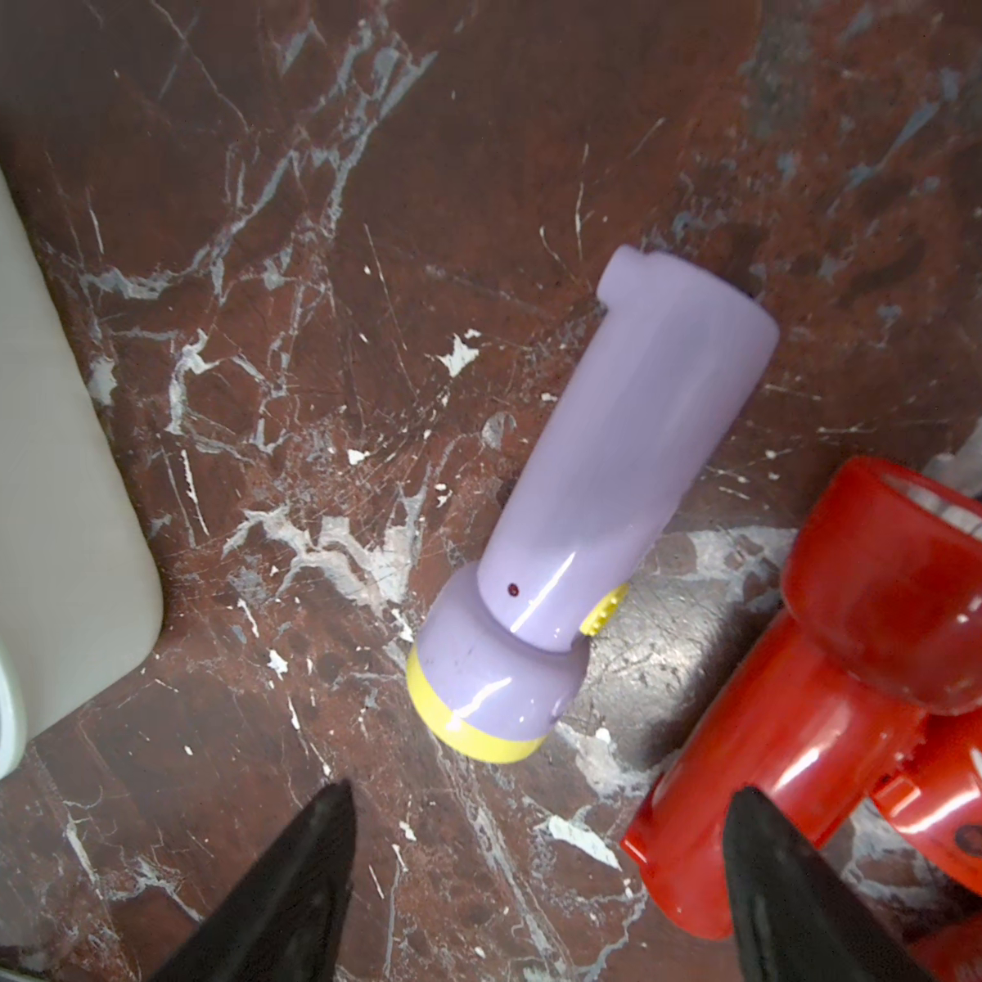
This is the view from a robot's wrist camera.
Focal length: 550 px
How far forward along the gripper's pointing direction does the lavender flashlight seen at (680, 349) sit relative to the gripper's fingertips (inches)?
About 2.0 inches

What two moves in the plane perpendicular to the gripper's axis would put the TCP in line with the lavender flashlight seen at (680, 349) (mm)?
29 millimeters right, then 62 millimeters up

